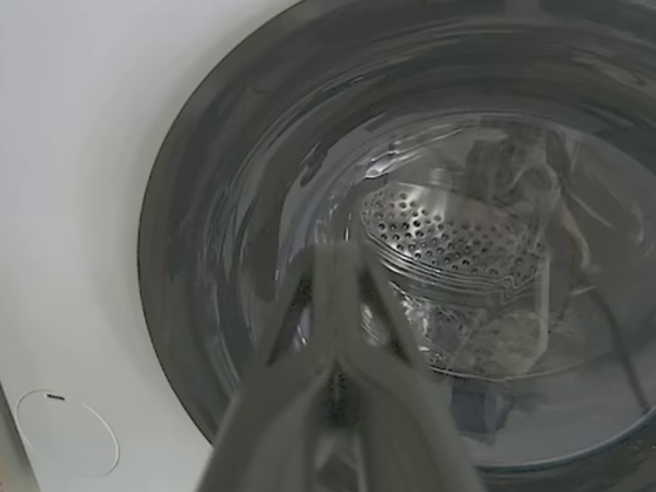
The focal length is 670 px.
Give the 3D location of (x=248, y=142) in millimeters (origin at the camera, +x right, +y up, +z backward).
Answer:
(-53, 69, -442)

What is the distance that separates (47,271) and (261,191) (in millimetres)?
222

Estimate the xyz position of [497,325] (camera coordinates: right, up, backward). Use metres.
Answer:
(0.129, -0.061, -0.514)

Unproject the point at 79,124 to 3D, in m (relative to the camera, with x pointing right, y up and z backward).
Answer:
(-0.182, 0.089, -0.489)

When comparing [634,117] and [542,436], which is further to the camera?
[542,436]

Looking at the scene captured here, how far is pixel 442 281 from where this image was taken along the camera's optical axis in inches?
20.14

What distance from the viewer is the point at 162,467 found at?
662mm

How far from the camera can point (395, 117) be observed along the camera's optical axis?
1.416ft

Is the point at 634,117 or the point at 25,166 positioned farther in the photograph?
the point at 25,166

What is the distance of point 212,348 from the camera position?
53.0 centimetres

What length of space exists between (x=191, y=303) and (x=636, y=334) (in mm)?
323

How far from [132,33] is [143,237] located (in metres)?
0.142

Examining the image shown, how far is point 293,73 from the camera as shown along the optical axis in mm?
410

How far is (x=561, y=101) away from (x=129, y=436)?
496mm

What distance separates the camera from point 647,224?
42.9cm

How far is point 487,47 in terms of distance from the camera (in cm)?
37.8

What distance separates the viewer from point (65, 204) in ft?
1.730

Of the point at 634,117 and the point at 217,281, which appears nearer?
the point at 634,117

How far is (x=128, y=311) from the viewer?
568 mm

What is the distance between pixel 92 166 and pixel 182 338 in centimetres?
14.8

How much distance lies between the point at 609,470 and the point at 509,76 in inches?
12.33
